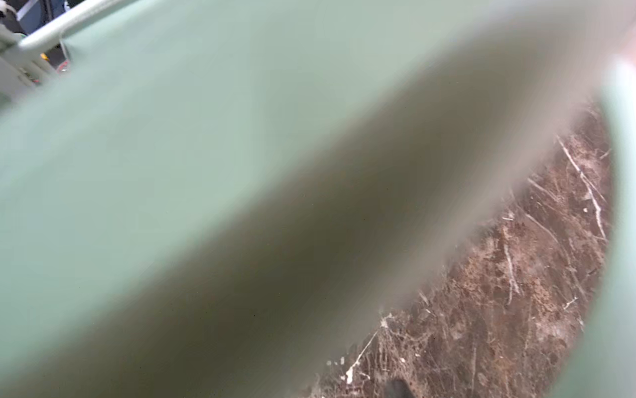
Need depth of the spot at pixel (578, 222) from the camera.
Estimated at 37.7 centimeters.

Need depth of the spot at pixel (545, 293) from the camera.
Estimated at 32.0 centimeters.

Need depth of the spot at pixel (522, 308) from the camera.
Estimated at 30.5 centimeters.

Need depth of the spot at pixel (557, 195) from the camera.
Estimated at 39.1 centimeters.

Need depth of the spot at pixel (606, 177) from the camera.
Estimated at 43.2 centimeters.

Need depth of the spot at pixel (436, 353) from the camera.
Estimated at 26.8 centimeters.

